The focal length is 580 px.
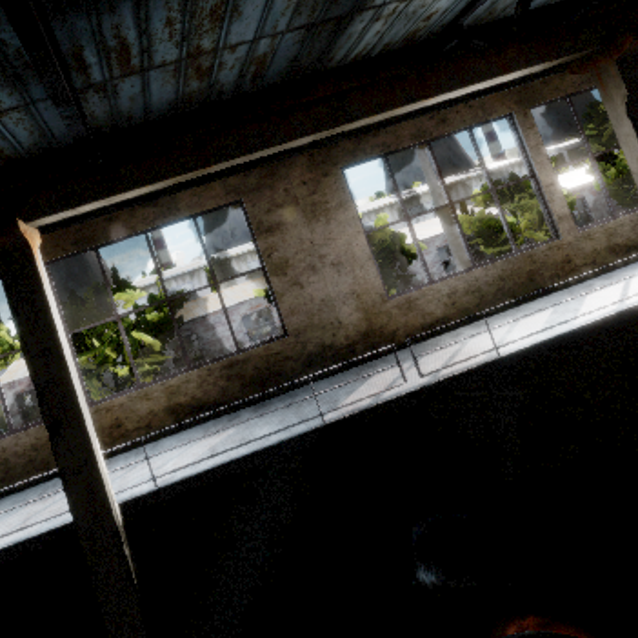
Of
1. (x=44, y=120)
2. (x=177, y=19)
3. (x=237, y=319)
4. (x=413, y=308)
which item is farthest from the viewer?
(x=237, y=319)

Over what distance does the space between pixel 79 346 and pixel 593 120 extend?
2857 cm

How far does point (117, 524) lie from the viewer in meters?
7.14

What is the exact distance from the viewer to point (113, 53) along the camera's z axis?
6.74 metres

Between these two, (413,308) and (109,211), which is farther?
(413,308)

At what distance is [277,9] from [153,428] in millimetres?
7057

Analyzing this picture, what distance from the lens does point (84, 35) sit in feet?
19.7

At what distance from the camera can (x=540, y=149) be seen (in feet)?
39.4

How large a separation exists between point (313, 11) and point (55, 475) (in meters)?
8.49

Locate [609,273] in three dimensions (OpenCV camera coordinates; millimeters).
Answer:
(5474, -982, 12360)

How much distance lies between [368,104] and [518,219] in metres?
26.5

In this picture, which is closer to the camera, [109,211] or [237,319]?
[109,211]

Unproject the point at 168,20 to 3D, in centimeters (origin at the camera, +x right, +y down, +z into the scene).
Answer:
(-181, -362, 645)

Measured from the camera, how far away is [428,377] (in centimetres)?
912

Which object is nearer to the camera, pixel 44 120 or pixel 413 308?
pixel 44 120

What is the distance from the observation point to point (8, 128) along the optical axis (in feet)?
25.5

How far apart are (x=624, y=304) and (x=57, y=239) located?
915cm

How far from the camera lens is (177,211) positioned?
1010cm

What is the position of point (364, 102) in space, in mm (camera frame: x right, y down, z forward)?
(618, -2939, 7770)

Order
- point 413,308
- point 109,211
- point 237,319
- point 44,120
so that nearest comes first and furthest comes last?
point 44,120 → point 109,211 → point 413,308 → point 237,319

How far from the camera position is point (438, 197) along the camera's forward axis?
645 inches

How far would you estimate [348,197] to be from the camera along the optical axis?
1097 cm

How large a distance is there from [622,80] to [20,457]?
1101 cm
